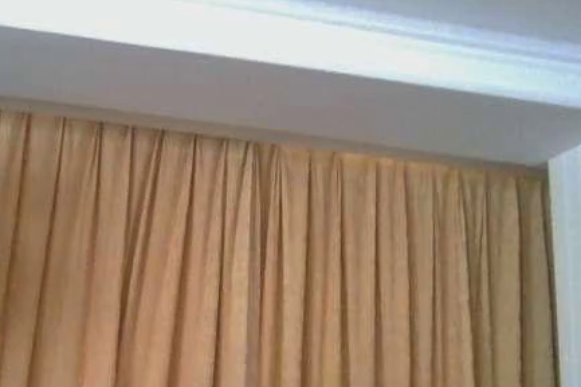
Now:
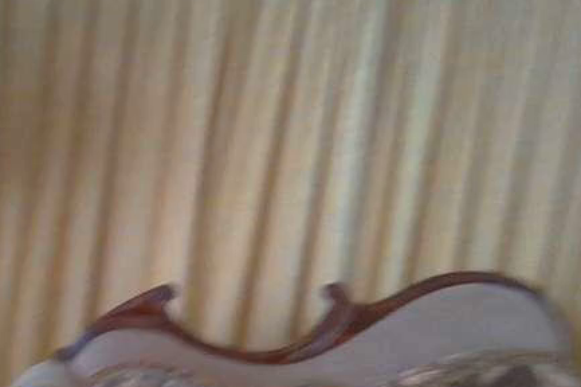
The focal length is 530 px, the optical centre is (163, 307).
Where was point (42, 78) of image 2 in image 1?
out of view
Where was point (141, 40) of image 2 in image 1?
[62, 215]
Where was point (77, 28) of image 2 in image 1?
[8, 207]
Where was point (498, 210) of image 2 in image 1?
[367, 337]
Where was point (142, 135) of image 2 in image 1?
[66, 290]
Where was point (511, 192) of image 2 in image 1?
[375, 322]
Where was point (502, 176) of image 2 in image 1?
[366, 310]
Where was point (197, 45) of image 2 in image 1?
[110, 217]
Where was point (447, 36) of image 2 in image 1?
[305, 206]
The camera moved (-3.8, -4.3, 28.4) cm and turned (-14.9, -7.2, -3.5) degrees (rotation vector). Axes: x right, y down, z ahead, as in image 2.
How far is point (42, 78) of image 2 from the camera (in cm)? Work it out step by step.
Same point in image 1: out of view, so can't triangulate
Estimated depth ≈ 216.4 cm
